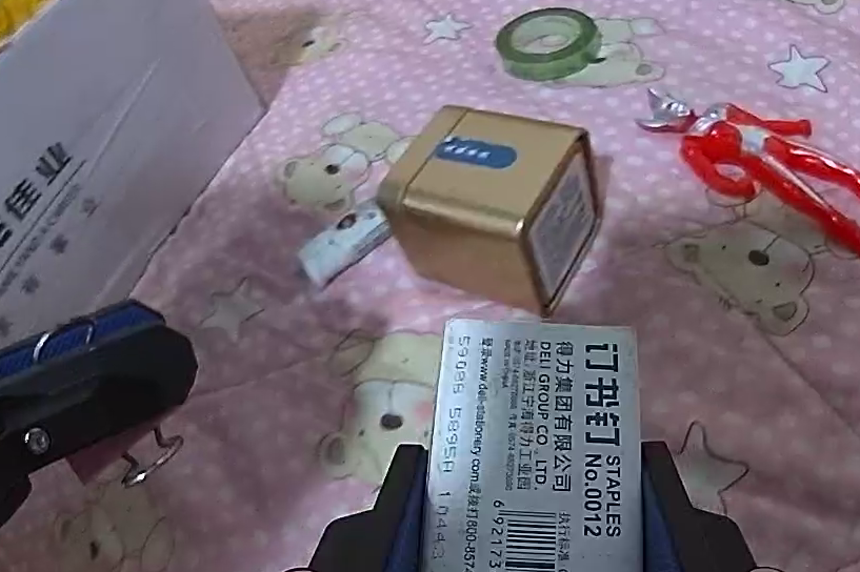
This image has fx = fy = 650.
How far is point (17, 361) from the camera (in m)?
0.101
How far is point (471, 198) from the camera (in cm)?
18.2
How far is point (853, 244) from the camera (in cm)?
19.9
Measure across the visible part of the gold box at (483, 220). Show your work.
True span ≈ 5.8 cm
Opposite edges: (462, 289), (517, 116)
Span in the image = sqrt((517 - 462)^2 + (289 - 116)^2) = 182 px
